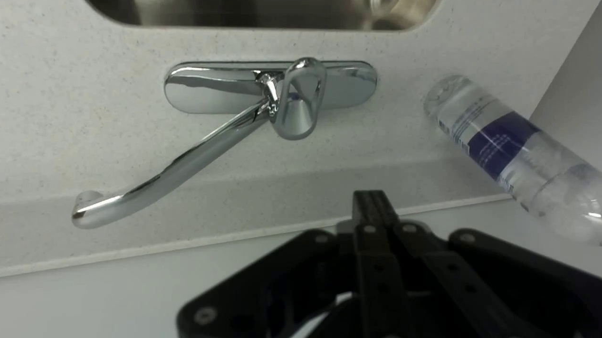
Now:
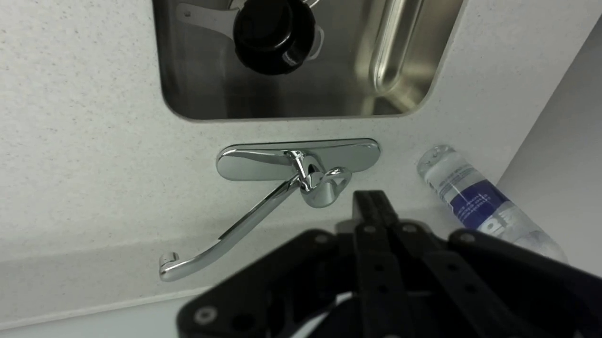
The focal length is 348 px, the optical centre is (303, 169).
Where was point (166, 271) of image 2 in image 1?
[80, 213]
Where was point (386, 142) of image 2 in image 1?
[383, 67]
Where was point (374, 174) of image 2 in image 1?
[370, 112]
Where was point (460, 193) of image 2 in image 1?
[481, 130]
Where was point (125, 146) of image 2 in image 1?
[36, 58]
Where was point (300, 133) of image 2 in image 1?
[271, 49]
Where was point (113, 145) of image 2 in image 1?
[19, 56]
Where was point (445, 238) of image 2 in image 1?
on the gripper
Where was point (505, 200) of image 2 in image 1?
[538, 132]
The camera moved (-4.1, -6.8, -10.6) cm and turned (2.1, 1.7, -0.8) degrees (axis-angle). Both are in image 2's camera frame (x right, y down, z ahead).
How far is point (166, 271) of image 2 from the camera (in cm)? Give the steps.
Same point in image 1: (80, 213)
Lens distortion: small
With the camera's turn undone = (80, 213) rotated by (-2.1, -1.7, 0.8) degrees = (63, 224)
Disparity in x = 63 - 166 = -103 px
Pixels from centre = 63 - 303 = -240 px
Depth = (focal length × move right - pixels from centre × move ahead) / disparity = (348 × (-4.1) - (-240) × (-10.6)) / (-103) = (-1426.8 - 2544) / (-103) = -3970.8 / (-103) = 38.6 cm
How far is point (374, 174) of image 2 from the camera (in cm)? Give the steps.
Same point in image 1: (370, 112)
Lens distortion: small
With the camera's turn undone = (370, 112) rotated by (-2.1, -1.7, 0.8) degrees = (360, 126)
Disparity in y = 126 - 174 = -48 px
Pixels from centre = 126 - 169 = -43 px
Depth = (focal length × move down - pixels from centre × move ahead) / disparity = (348 × (-6.8) - (-43) × (-10.6)) / (-48) = (-2366.4 - 455.8) / (-48) = -2822.2 / (-48) = 58.8 cm
